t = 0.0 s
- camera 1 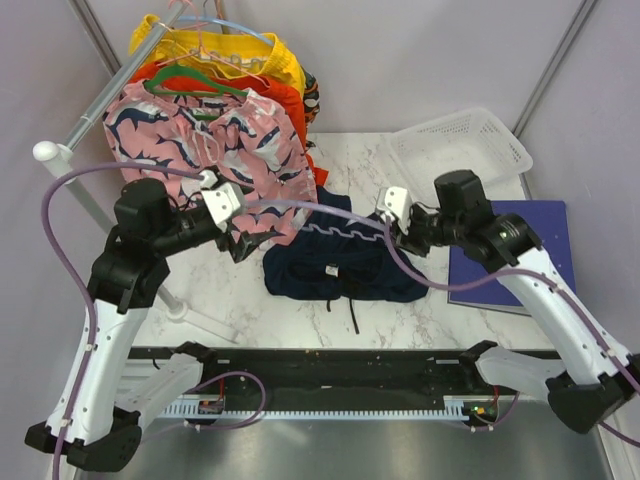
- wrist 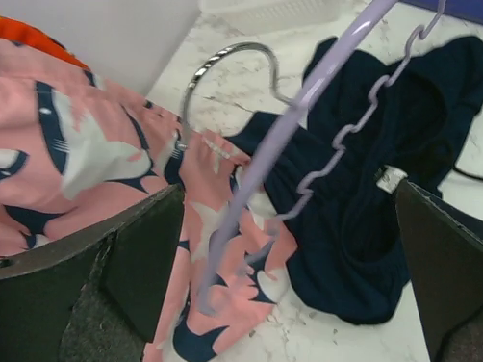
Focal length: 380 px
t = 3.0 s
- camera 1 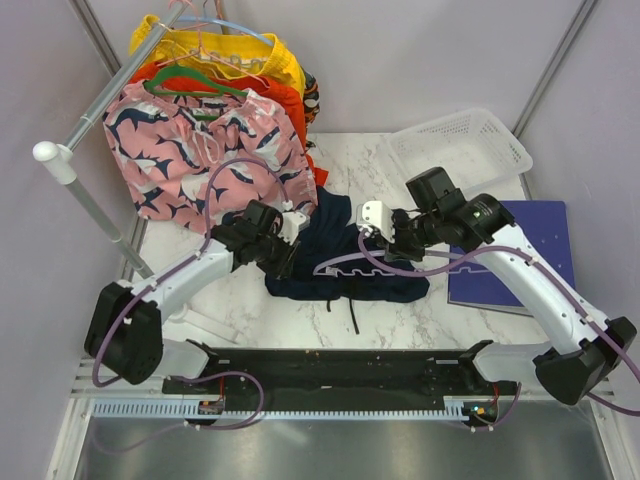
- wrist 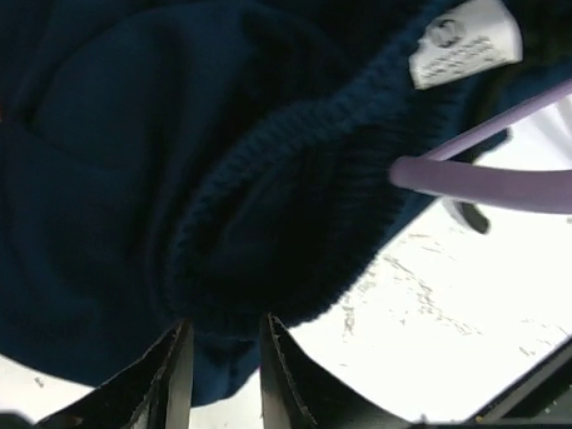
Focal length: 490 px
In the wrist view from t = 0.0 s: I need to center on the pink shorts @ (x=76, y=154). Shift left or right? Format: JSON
{"value": "left"}
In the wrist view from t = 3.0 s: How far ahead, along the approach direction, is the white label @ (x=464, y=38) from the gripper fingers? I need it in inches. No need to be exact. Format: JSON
{"value_in": 3}
